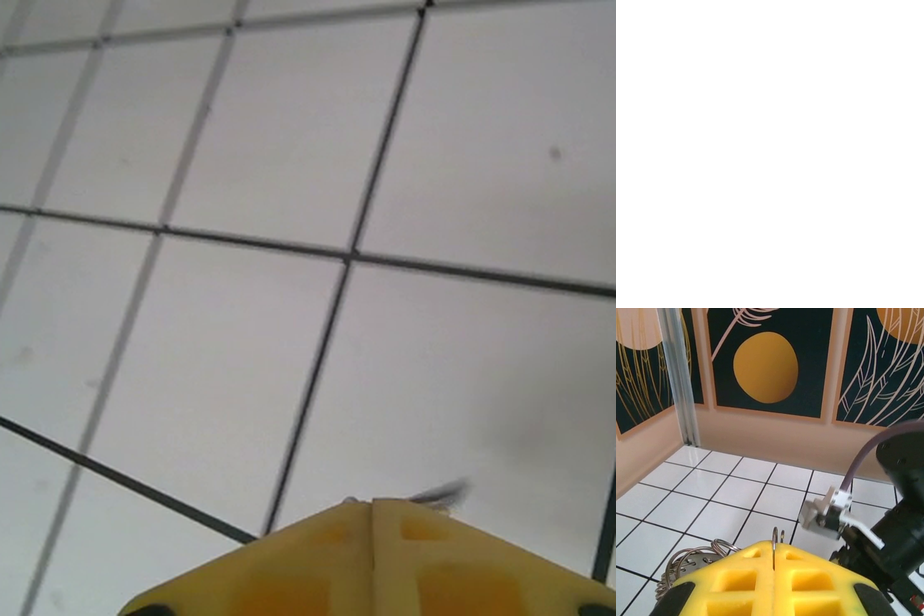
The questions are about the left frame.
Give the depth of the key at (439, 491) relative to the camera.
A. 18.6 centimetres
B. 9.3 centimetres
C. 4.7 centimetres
A
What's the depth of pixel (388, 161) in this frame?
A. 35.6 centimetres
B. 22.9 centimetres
B
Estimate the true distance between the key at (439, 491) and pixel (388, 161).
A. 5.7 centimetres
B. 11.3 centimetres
B
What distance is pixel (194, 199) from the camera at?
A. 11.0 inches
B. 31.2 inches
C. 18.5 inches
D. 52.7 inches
A
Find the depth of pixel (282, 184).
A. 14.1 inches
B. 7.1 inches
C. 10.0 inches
C
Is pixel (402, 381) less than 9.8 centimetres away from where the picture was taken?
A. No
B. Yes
A
